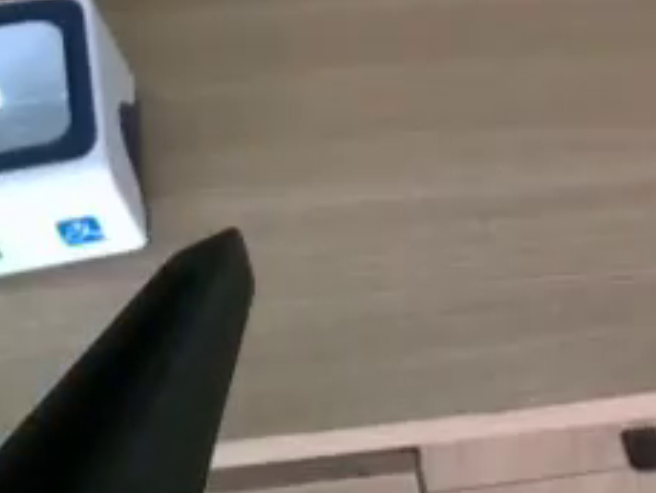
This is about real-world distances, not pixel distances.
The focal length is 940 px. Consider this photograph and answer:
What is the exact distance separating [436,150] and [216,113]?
4.82 inches

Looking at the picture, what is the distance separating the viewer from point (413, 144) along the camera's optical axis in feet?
1.679

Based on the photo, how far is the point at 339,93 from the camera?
538mm

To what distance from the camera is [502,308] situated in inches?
17.76

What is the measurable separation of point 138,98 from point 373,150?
13.2 cm

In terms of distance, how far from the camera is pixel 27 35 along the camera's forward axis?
0.492 m

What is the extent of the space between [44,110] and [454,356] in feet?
0.726

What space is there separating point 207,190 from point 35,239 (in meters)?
0.085

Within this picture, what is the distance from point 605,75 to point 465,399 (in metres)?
0.214

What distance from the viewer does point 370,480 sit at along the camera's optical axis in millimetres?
535

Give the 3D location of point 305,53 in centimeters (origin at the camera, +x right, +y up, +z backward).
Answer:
(-1.0, 11.0, -55.6)

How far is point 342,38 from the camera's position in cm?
55.8

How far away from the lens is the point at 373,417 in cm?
43.2

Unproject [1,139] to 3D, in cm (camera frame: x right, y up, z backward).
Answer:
(-14.2, 4.8, -46.8)

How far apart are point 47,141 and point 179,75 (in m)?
0.113

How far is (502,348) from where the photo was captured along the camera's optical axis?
1.444ft

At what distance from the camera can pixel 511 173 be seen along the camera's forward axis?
493mm

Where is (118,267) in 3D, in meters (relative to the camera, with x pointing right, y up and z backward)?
(-0.098, -0.011, -0.493)
